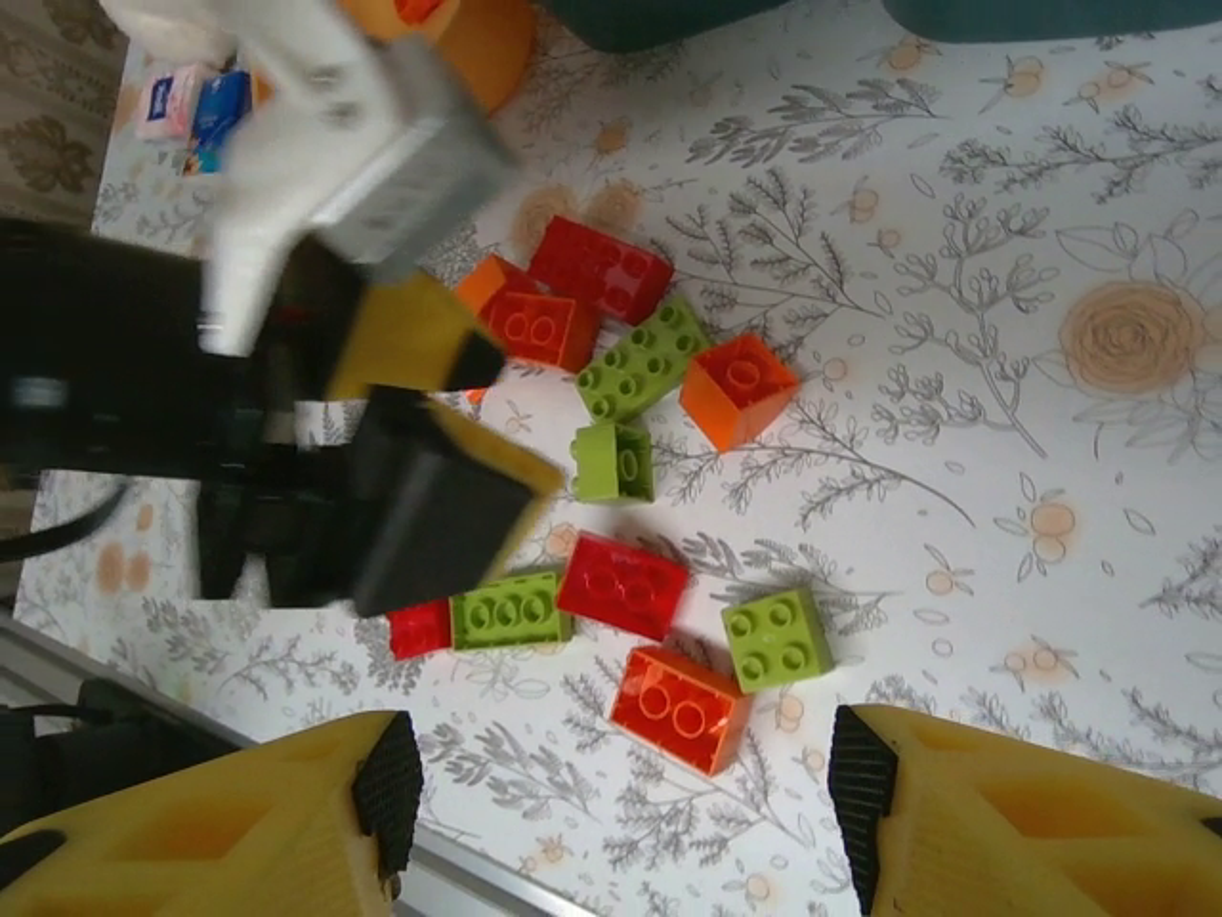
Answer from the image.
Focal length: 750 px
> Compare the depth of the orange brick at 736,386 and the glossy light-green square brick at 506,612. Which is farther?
The glossy light-green square brick
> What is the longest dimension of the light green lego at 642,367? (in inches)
About 2.5 inches
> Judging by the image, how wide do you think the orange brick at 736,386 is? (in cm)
About 4.1 centimeters
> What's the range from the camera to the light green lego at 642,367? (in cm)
About 32.9 centimeters
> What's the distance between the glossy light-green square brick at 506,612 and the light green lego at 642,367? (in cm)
About 13.1 centimeters
